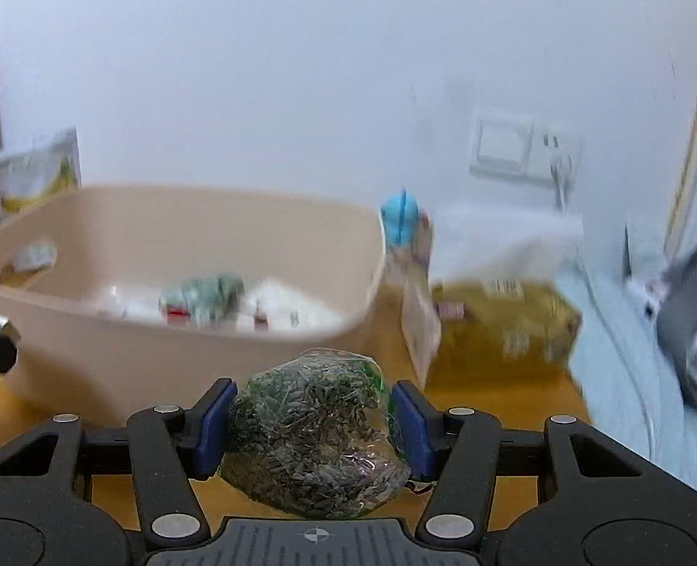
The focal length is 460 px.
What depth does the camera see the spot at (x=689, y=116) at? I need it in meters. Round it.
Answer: 0.58 m
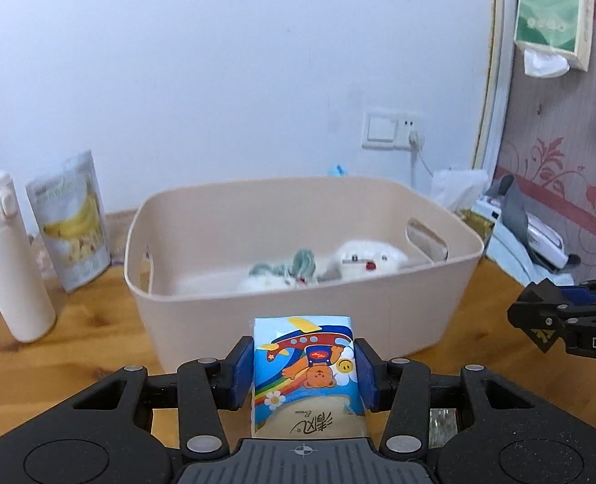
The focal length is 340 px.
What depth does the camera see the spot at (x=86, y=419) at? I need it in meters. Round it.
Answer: 0.06 m
